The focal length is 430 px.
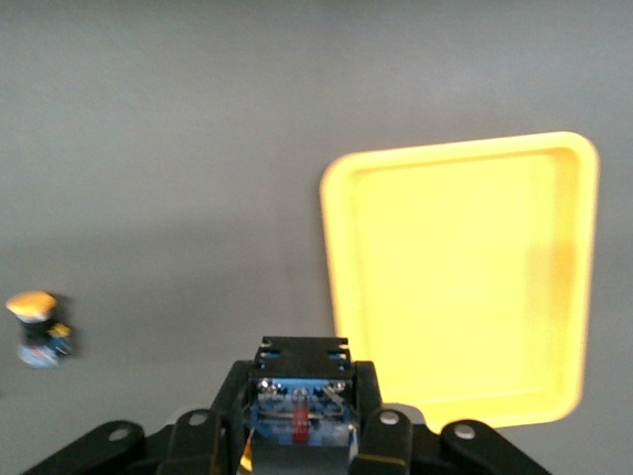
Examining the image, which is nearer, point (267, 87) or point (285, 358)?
point (285, 358)

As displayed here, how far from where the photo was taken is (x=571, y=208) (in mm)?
430

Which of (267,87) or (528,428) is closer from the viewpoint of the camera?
(267,87)

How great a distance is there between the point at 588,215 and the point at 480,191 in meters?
0.107

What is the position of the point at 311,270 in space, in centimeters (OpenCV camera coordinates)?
(-0.5, 3.7, 47.2)

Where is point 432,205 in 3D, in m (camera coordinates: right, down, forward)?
(0.122, -0.033, 0.446)

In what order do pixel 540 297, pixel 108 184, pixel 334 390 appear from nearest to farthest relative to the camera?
pixel 334 390 < pixel 108 184 < pixel 540 297

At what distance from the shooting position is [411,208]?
0.447 m

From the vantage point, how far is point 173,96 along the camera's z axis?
421 millimetres

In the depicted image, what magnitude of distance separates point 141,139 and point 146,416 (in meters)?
0.340

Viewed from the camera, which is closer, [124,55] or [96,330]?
[124,55]

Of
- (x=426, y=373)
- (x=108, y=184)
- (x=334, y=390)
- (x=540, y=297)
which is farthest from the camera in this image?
(x=426, y=373)

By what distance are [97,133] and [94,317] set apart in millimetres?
210

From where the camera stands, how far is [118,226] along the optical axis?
1.511 feet

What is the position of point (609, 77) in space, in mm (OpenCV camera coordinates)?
(287, -157, 411)

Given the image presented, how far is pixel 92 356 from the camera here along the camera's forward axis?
0.509 meters

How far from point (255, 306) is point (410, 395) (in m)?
0.219

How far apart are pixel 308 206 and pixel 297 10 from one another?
187 millimetres

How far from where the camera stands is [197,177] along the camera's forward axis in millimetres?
444

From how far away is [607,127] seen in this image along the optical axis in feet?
1.392

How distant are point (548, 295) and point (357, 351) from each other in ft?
0.738

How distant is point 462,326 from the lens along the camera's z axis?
1.604 ft

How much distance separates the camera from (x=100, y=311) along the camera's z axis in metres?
0.490
